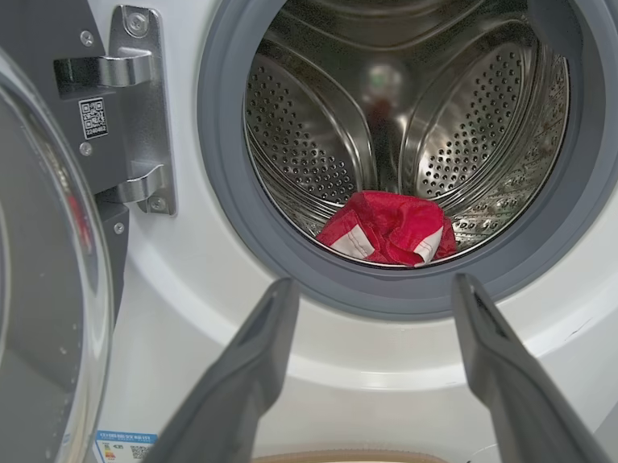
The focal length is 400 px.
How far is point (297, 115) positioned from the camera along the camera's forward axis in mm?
612

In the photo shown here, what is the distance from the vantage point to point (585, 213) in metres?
0.294

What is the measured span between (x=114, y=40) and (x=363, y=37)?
14.52 inches

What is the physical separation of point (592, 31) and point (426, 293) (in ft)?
0.808

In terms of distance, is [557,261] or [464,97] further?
[464,97]

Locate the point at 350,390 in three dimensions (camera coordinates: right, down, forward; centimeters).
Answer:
(4.0, 15.3, 38.2)

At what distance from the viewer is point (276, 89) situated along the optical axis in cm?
59.2

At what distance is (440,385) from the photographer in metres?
0.379

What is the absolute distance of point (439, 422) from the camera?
1.346ft

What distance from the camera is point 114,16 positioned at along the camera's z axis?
9.57 inches

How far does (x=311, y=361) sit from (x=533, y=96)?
50.0 centimetres

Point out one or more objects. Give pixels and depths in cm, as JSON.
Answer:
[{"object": "steel drum", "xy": [403, 98], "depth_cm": 57.5}]

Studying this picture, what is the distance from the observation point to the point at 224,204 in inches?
12.21

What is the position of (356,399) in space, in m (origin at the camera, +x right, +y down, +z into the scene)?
(0.046, 0.165, 0.389)

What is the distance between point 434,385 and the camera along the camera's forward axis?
0.380m

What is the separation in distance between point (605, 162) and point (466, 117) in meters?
0.340

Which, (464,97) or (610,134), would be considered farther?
(464,97)

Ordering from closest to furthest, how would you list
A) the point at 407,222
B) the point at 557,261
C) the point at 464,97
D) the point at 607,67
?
the point at 607,67, the point at 557,261, the point at 407,222, the point at 464,97
